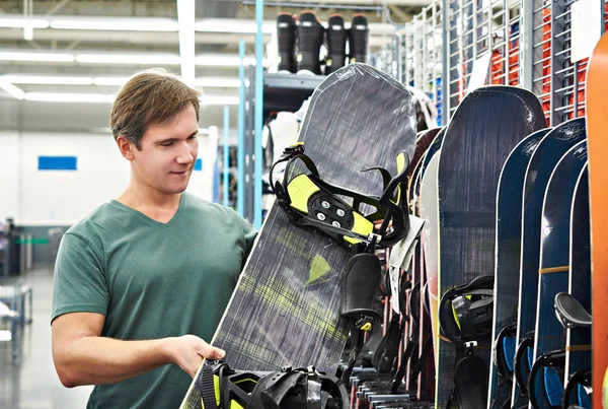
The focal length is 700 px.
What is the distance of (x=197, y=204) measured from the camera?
5.09 feet

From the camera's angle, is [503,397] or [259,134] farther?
[259,134]

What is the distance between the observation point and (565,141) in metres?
1.39

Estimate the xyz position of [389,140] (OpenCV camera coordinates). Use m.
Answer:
(0.22, -0.16, 1.79)

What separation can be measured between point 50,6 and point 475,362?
11630 millimetres

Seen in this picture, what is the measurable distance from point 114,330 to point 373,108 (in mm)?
861

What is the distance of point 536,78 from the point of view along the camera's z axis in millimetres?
2059

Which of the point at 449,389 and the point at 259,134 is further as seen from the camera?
the point at 259,134

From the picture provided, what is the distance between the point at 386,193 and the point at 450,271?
32 centimetres

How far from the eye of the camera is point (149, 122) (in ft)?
4.55

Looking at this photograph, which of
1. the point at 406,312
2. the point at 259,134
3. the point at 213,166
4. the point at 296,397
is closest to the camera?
the point at 296,397

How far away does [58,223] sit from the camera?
48.0 feet

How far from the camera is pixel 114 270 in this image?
139cm

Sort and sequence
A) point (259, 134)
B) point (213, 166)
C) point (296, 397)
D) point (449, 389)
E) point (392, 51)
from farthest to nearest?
point (213, 166) → point (392, 51) → point (259, 134) → point (449, 389) → point (296, 397)

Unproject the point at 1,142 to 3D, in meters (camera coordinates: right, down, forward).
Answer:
(-3.12, -0.64, 7.25)

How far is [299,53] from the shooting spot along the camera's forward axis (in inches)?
147

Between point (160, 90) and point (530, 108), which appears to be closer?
point (160, 90)

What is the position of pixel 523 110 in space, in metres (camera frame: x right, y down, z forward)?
(0.53, -0.23, 1.70)

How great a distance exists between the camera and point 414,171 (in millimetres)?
2080

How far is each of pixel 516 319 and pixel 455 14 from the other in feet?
6.03

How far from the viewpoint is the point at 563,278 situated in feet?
4.30

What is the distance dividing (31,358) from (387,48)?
14.1 feet

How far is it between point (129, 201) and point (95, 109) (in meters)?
13.6
